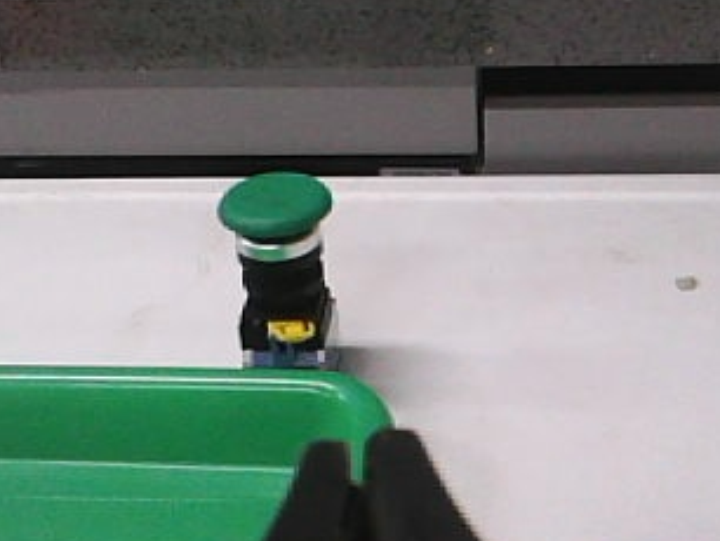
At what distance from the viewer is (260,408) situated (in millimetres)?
385

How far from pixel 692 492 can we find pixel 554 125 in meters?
0.23

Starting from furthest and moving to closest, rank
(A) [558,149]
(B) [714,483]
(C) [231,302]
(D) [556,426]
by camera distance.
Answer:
(A) [558,149] > (C) [231,302] > (D) [556,426] > (B) [714,483]

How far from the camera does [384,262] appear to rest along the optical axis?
0.50m

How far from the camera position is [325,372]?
0.39 meters

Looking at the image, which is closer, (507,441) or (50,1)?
(507,441)

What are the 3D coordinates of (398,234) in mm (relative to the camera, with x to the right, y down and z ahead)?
(17, -16, 516)

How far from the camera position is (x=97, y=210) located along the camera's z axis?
1.817 feet

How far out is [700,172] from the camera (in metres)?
0.55

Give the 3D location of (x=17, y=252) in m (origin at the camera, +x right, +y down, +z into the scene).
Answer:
(-0.155, -0.008, 0.524)

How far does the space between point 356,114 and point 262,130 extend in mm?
48

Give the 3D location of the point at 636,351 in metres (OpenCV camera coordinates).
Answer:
(0.102, 0.030, 0.431)

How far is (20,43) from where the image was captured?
0.54 m

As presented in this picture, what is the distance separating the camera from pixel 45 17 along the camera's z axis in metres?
0.53

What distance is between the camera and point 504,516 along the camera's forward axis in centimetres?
36.4

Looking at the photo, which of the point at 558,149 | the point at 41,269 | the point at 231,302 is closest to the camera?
the point at 231,302

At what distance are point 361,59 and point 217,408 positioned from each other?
202 millimetres

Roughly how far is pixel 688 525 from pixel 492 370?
96mm

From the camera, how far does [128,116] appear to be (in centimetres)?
56.8

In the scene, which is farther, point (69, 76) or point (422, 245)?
point (69, 76)

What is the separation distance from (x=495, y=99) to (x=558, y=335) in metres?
0.15

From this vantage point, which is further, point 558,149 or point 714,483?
point 558,149

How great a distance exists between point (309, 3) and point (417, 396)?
0.19 m
